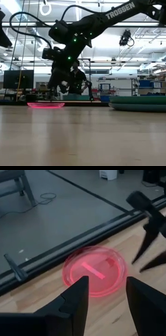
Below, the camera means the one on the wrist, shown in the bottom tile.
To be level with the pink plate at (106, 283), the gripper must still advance 22.4 cm.
